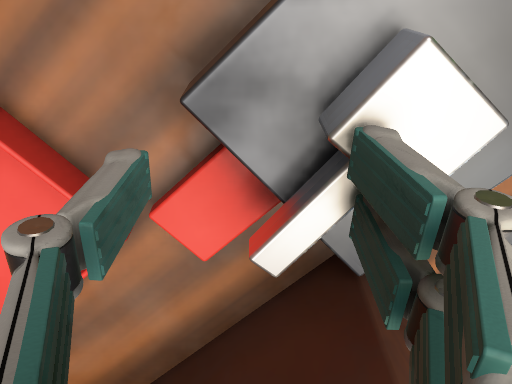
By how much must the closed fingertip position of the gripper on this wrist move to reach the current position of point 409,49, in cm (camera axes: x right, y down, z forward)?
(4.8, -4.6, -0.6)

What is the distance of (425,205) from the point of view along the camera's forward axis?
91mm

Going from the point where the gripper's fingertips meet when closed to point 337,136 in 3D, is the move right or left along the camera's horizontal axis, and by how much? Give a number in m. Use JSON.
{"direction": "right", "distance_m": 0.028}

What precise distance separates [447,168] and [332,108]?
0.149 ft

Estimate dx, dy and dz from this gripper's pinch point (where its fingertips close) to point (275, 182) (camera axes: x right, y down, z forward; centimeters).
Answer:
(0.9, -0.6, 4.1)

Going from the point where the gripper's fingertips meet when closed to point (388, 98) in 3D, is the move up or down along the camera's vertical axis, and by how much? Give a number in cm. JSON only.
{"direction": "up", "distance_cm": 3.2}

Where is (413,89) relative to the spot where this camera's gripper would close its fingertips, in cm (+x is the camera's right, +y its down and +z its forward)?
(5.1, -3.5, -0.3)

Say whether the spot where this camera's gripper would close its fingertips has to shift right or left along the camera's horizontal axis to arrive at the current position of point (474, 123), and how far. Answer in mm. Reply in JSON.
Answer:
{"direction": "right", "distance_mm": 73}

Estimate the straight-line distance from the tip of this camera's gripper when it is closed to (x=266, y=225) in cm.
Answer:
4.0

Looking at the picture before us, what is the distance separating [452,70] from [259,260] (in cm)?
9.6

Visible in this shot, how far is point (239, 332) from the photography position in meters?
0.239

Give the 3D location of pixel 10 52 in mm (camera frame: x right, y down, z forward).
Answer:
(-107, -61, 175)

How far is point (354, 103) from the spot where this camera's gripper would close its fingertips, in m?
0.046

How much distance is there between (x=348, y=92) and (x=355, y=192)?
0.119 feet

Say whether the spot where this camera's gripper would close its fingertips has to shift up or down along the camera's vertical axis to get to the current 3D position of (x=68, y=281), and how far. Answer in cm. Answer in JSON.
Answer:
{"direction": "down", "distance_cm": 1.8}

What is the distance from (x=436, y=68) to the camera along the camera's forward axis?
124 mm

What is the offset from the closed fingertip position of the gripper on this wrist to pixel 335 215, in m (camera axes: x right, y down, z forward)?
(0.031, 0.007, 0.023)

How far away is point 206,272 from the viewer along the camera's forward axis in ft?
0.760

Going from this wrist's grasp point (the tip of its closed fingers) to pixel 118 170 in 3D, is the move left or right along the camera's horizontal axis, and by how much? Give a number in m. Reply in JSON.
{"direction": "left", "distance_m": 0.041}

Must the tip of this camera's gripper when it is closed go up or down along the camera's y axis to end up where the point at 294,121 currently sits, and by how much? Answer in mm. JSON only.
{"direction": "up", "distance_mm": 30}
